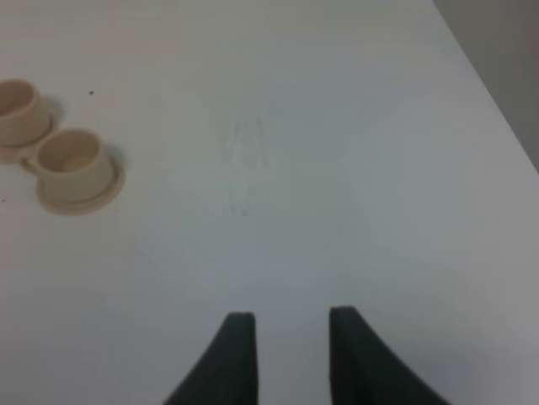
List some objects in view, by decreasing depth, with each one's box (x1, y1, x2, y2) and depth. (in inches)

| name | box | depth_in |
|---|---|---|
| beige cup | [0, 80, 52, 148] | 16.4 |
| beige saucer | [37, 158, 125, 215] | 16.3 |
| beige cup | [32, 129, 123, 213] | 15.1 |

